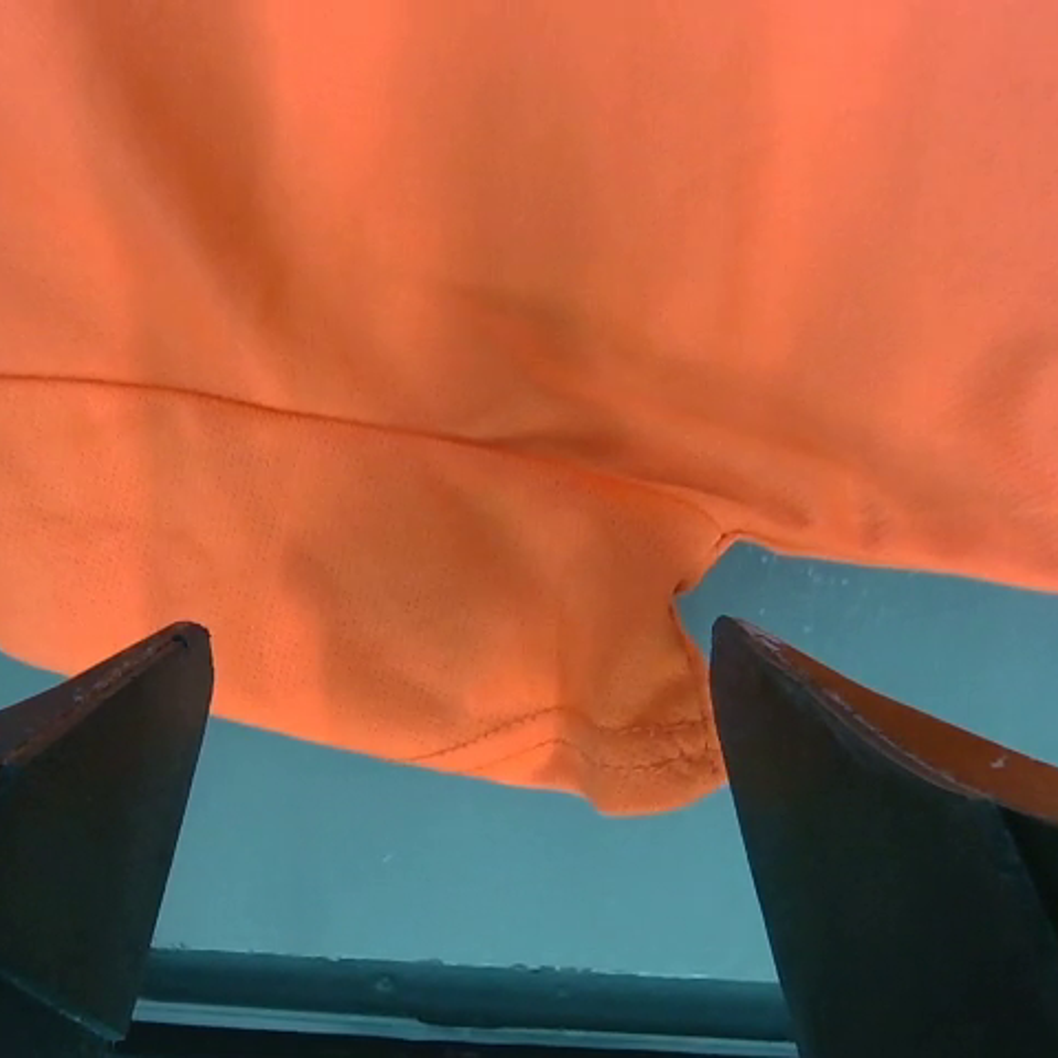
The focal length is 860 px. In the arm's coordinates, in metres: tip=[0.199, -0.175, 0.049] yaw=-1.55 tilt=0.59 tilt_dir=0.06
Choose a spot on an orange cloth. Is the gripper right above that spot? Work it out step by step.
Orange cloth: pixel (382, 340)
Going straight down, the gripper lands at: (461, 583)
Offset right in the image ≈ -0.016 m
Offset up in the image ≈ 0.048 m
Image right, in the arm's axes = (cos(yaw), sin(yaw)) = (cos(-1.55), sin(-1.55)) = (0.021, -1.000)
Image up, in the arm's axes = (-sin(yaw), cos(yaw)) = (1.000, 0.021)
Move = offset right × image right + offset up × image up = -0.016 × (0.021, -1.000) + 0.048 × (1.000, 0.021) = (0.048, 0.017) m
New position = tip + move = (0.199, -0.175) + (0.048, 0.017) = (0.247, -0.158) m
Distance to move = √(0.048² + 0.017²) = 0.051 m
Lined up (within 0.02 m)? 0.051 ≥ 0.02, so no
